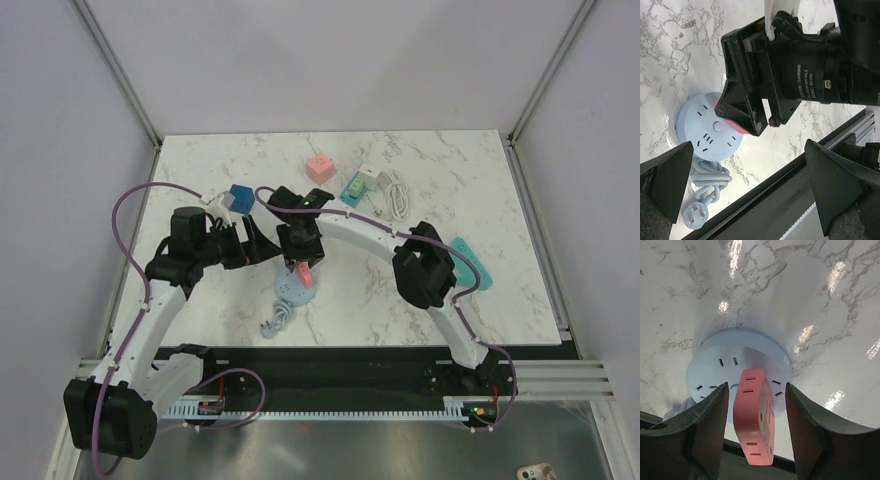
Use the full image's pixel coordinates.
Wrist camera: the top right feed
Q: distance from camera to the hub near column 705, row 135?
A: 26.6 cm
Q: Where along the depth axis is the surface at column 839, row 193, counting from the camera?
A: 9.4 cm
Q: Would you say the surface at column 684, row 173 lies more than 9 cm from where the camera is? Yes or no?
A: Yes
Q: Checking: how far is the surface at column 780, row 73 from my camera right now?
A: 16.8 cm
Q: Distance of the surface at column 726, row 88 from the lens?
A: 19.6 cm
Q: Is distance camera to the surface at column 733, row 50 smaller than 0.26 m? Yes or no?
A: Yes
